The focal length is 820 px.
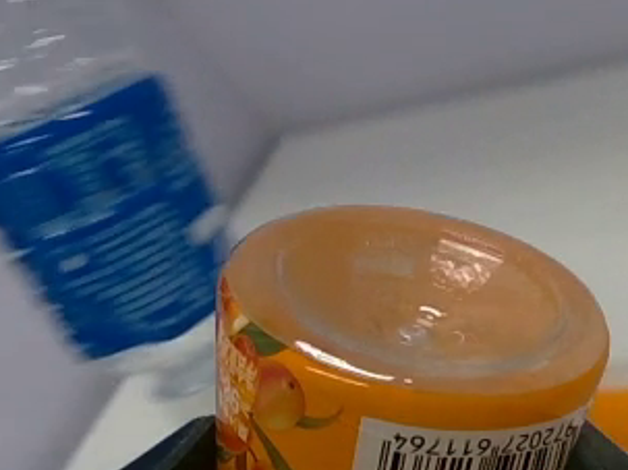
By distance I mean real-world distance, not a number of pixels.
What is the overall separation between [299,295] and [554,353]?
0.037 m

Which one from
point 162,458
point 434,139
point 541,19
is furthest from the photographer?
point 434,139

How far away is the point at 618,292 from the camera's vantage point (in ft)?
1.840

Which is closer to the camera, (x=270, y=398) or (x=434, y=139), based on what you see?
(x=270, y=398)

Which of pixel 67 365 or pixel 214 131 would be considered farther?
pixel 214 131

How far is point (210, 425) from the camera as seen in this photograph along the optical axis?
14.0 cm

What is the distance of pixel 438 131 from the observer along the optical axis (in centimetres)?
87.3

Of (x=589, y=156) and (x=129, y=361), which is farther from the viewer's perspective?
(x=589, y=156)

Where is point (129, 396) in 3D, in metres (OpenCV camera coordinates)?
(-0.195, 0.173, 0.887)

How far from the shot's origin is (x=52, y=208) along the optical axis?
22.6 centimetres

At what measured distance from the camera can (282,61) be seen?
1.008 m

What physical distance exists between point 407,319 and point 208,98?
97.0 cm

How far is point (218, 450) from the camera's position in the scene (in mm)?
130

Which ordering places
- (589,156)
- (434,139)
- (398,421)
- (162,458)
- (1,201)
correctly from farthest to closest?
1. (434,139)
2. (589,156)
3. (1,201)
4. (162,458)
5. (398,421)

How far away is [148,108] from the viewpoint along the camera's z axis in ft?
0.748

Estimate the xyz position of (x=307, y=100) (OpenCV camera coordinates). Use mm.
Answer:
(-5, -163, 1038)

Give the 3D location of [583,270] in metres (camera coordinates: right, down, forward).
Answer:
(0.202, 0.026, 0.597)

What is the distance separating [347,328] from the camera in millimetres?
111

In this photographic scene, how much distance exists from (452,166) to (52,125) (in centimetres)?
62.3

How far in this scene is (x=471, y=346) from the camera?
11.1 cm

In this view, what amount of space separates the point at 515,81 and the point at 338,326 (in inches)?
30.81

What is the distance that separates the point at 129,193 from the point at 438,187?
596 mm

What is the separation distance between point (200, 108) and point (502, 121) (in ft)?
1.328
